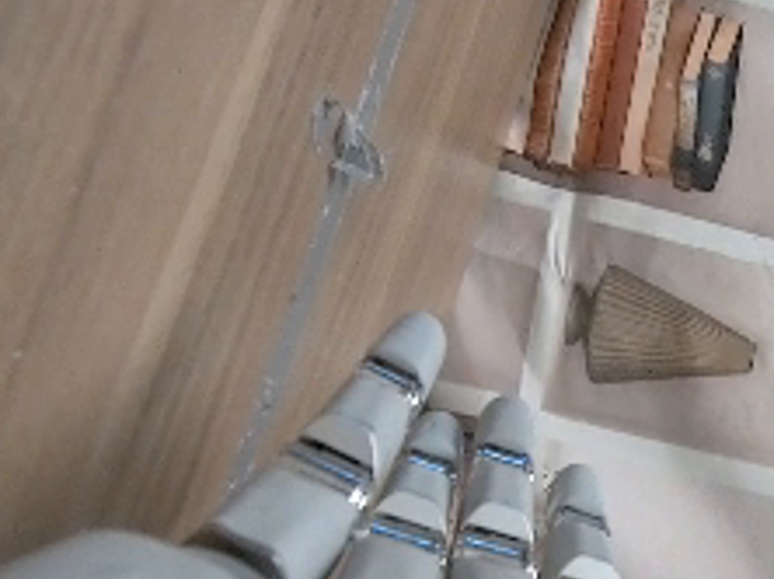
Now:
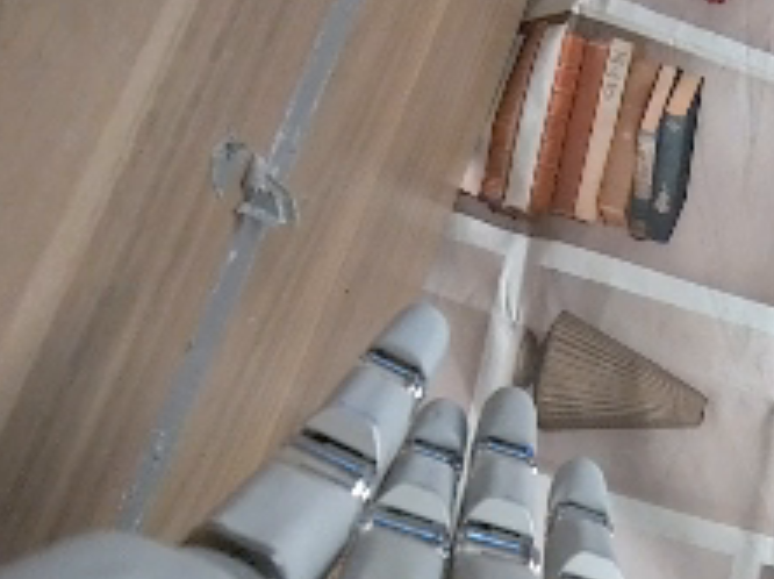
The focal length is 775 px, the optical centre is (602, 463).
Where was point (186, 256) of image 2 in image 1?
[291, 211]
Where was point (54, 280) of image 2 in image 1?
[194, 232]
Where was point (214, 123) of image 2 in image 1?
[314, 81]
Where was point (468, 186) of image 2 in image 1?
[513, 144]
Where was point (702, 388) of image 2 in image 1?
[751, 335]
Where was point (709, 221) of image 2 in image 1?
[753, 167]
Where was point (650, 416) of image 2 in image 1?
[698, 365]
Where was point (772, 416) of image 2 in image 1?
out of view
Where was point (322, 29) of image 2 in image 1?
out of view
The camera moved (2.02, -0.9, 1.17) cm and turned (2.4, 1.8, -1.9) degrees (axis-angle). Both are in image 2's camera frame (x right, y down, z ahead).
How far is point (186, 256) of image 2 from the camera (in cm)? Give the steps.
In image 1: (291, 211)
Lens distortion: small, but non-square pixels can throw off triangulation
Depth by eye ≈ 22.3 cm
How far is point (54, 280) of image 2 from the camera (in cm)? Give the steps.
In image 1: (194, 232)
Lens distortion: small, but non-square pixels can throw off triangulation
Depth by eye ≈ 17.2 cm
